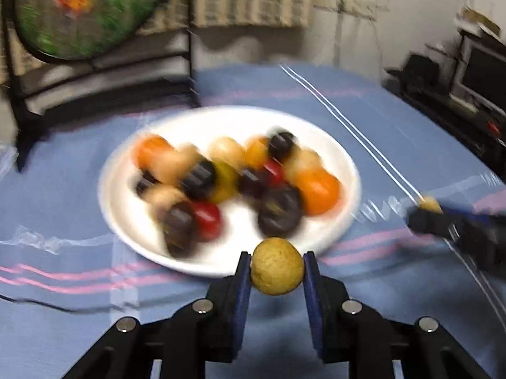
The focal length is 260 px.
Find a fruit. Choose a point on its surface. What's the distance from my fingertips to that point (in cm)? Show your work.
Where the fingertips would meet: at (275, 259), depth ≈ 13.1 cm
Fruit: at (276, 264), depth ≈ 10.5 cm
Ahead = object depth − fingertip depth = 10.5 − 13.1 = -2.6 cm
Right of the fingertips ≈ 0.1 cm
Down from the fingertips ≈ -0.5 cm
Distance = √(ahead² + right² + down²) = √((-2.6)² + 0.1² + (-0.5)²) = 2.6 cm
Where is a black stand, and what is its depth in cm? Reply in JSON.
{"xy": [131, 95], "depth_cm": 36.4}
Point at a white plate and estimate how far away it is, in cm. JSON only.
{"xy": [124, 211], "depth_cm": 20.6}
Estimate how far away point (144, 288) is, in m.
0.171
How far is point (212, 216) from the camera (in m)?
0.195
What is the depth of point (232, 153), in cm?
26.6
